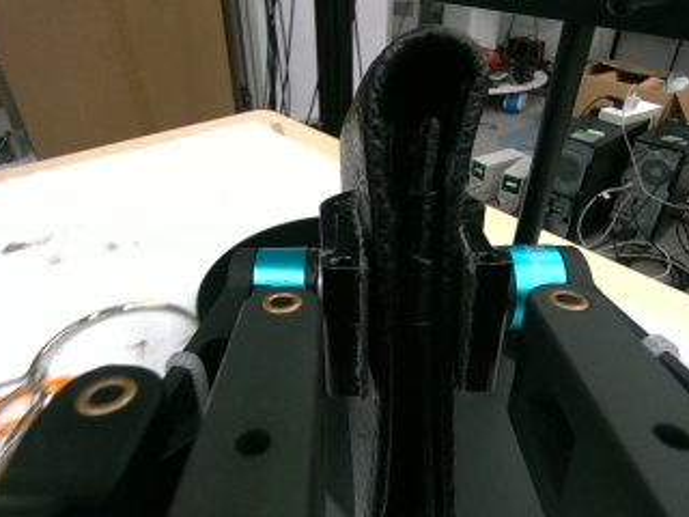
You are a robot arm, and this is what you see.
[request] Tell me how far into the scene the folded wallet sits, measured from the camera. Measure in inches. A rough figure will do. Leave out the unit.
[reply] 3
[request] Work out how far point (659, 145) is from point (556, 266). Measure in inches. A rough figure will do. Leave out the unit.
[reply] 64
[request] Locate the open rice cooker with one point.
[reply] open rice cooker not visible
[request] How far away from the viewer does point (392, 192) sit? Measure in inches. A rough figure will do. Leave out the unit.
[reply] 3
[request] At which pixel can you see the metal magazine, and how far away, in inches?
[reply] not found
